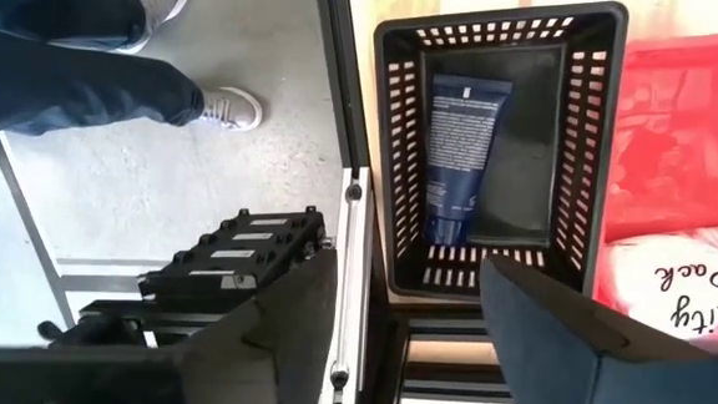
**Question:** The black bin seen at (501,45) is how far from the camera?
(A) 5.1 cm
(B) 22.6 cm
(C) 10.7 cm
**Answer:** (B)

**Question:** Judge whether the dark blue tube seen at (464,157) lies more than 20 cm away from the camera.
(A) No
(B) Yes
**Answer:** (B)

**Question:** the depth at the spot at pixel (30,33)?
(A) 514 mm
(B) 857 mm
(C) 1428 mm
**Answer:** (B)

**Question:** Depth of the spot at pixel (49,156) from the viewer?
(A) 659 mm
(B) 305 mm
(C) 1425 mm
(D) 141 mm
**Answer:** (C)

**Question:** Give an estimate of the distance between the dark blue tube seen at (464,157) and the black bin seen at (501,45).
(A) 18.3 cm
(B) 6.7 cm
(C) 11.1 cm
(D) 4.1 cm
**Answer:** (B)

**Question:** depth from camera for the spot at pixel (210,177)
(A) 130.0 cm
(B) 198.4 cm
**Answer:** (A)

